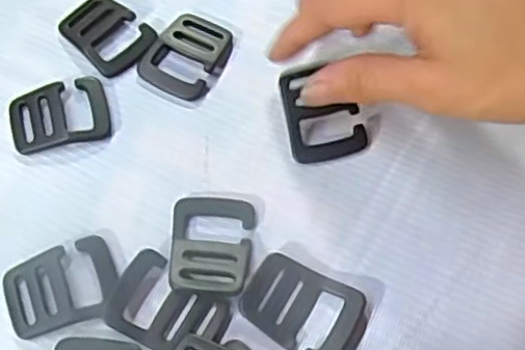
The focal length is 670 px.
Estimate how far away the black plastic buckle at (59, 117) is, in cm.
29.9
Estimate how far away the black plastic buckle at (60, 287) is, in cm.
26.3
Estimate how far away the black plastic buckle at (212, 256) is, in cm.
27.0
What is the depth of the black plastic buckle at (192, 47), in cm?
31.3
